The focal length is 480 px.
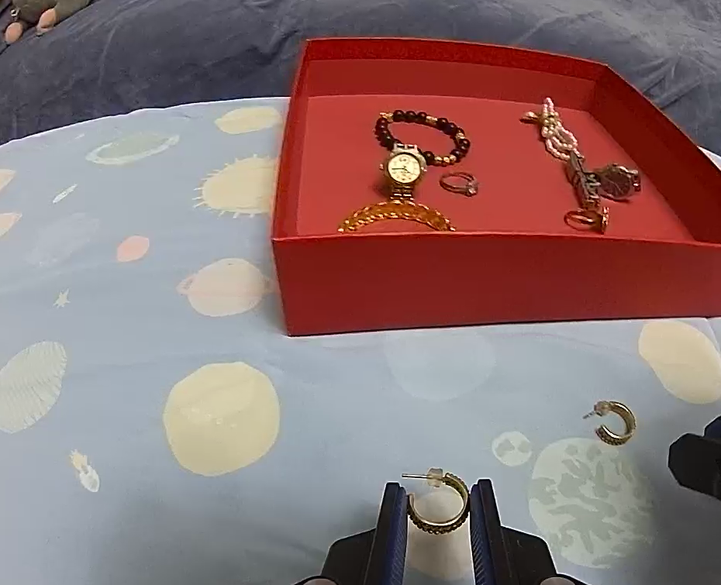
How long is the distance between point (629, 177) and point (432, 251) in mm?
172

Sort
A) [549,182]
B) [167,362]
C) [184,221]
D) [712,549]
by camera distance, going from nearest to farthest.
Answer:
[712,549] < [167,362] < [184,221] < [549,182]

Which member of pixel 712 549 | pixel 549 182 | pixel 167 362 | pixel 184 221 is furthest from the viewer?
pixel 549 182

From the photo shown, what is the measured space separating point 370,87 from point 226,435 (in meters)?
0.286

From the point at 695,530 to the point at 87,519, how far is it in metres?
0.222

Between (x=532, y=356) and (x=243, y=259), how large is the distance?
13.6 cm

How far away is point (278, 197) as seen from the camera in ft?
0.568

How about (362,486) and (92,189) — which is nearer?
(362,486)

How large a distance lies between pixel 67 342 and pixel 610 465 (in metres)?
0.235

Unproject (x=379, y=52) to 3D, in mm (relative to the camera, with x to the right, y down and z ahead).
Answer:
(7, -182, 330)

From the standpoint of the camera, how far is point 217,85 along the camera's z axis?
765 mm

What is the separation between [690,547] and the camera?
0.122m

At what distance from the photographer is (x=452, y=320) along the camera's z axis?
0.623 ft

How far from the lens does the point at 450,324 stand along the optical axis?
192 millimetres

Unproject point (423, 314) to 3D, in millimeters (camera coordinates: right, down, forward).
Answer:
(25, 9, 186)

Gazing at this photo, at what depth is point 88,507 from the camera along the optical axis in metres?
0.140

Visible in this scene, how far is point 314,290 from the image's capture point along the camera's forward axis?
0.565 ft

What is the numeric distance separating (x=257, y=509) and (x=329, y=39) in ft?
1.022

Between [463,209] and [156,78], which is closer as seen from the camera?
[463,209]

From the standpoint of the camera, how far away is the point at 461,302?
182 millimetres

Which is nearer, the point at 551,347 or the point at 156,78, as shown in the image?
the point at 551,347

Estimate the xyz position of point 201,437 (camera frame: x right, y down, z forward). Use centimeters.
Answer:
(-5.8, 4.9, 16.0)

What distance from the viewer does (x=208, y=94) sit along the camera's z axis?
773 millimetres
